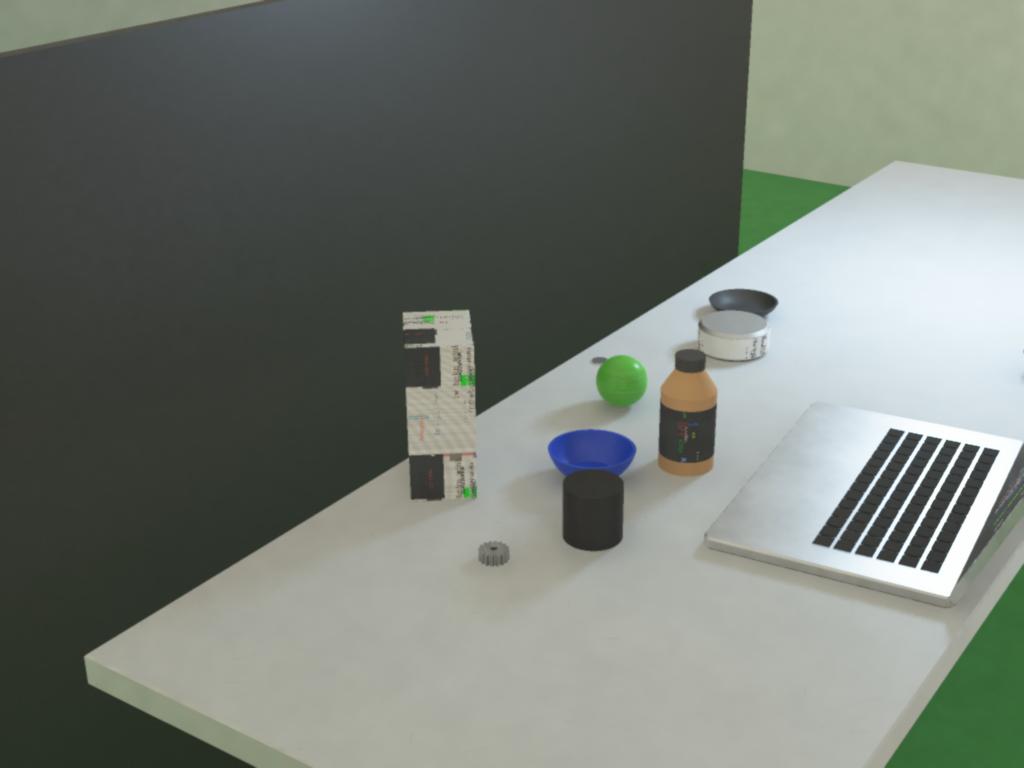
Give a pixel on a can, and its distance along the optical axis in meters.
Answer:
(733, 336), 1.654 meters

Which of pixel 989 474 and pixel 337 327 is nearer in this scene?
pixel 989 474

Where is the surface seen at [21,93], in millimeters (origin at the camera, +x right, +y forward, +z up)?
(-453, 1316, 268)

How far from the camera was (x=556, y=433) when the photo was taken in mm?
1500

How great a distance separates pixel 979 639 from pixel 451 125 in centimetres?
116.1

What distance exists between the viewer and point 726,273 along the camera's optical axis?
6.397ft

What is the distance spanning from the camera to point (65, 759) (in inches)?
61.15

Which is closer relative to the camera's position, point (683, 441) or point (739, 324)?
point (683, 441)

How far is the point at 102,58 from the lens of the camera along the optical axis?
1.383 metres

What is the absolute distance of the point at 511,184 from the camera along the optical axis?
2.025 m

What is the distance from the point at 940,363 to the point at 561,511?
56.9cm

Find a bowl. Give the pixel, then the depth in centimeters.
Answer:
(591, 451), 143.6 centimeters

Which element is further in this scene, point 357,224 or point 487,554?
point 357,224

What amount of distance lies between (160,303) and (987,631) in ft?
4.702

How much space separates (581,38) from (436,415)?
94.7cm

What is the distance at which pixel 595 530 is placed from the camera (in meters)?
1.269

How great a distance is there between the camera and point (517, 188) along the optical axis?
6.692ft

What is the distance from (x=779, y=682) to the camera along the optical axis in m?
1.097

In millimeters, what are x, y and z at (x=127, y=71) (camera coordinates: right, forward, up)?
(-381, 1412, 310)
